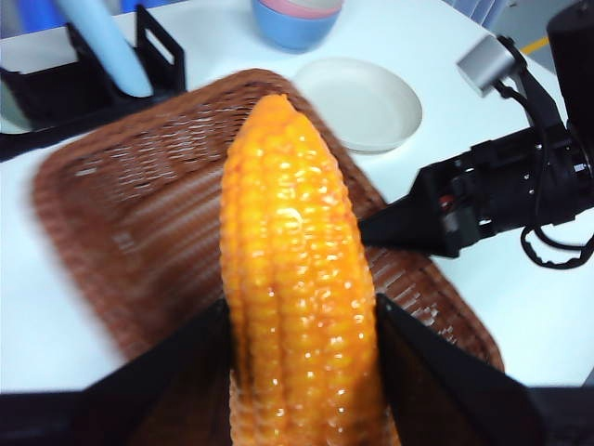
The depth of the corn at pixel column 297, row 279 is 10.9 centimetres.
In this image, the depth of the spot at column 150, row 196 is roughly 40.1 centimetres.
The spot at column 81, row 371 lies at a distance from the corn at pixel column 297, row 279 of about 34.3 centimetres.
A string stretched from the spot at column 150, row 196 to the spot at column 41, row 346 would measure 16.2 centimetres.
Of the spot at column 212, row 241 and the spot at column 45, row 216, nearest the camera position is the spot at column 45, row 216.
In camera coordinates, the spot at column 254, row 32 has a depth of 72.9 centimetres.
